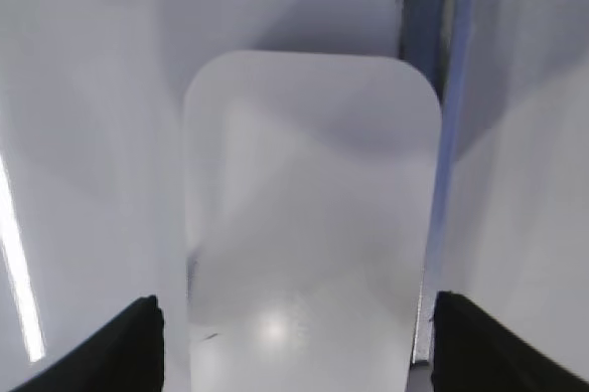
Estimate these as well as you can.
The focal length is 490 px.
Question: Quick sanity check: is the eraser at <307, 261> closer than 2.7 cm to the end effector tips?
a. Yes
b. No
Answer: a

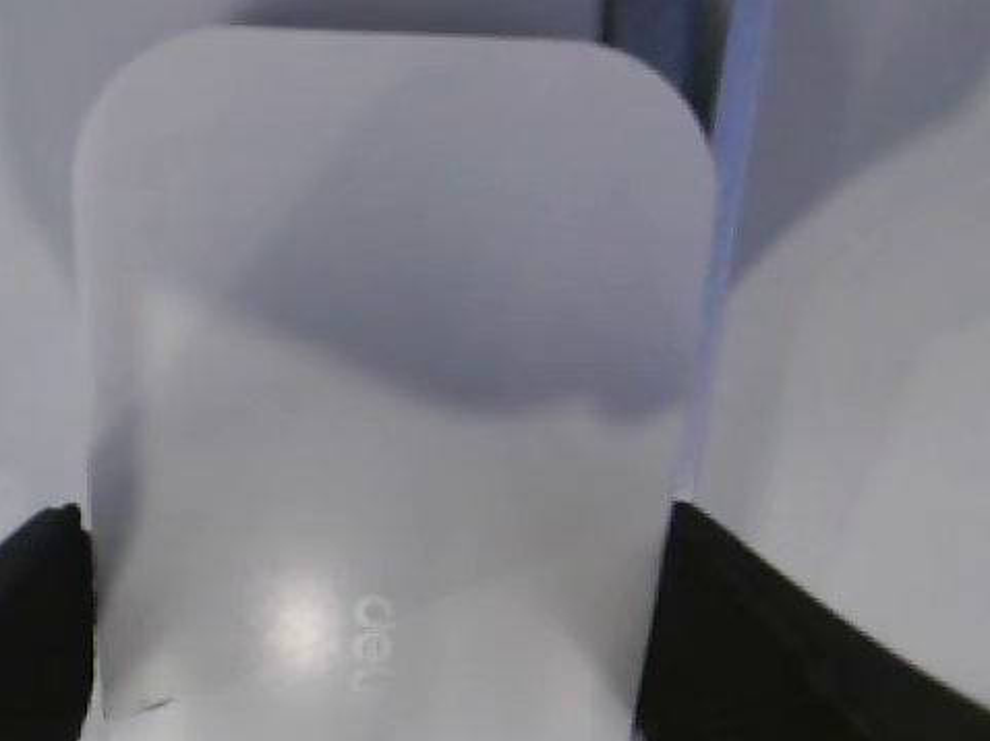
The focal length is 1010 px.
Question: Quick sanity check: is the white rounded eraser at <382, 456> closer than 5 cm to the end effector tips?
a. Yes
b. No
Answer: a

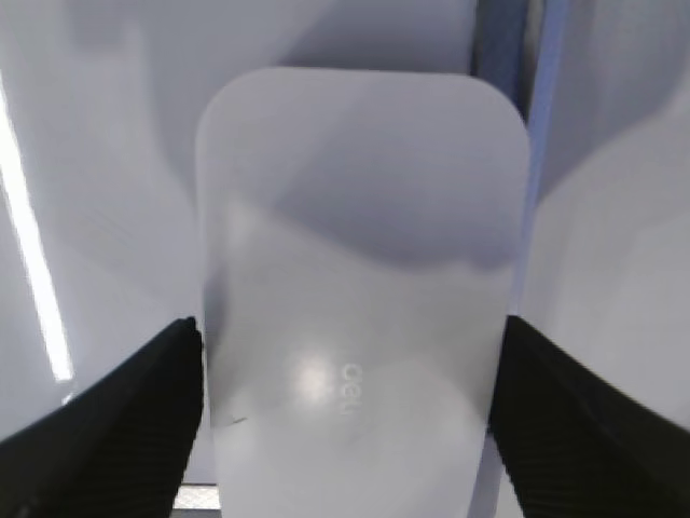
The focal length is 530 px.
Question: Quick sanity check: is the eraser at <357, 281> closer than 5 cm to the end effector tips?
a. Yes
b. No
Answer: a

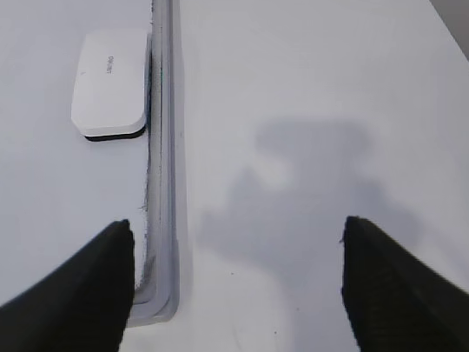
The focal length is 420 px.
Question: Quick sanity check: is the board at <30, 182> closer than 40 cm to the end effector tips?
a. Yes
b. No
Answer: a

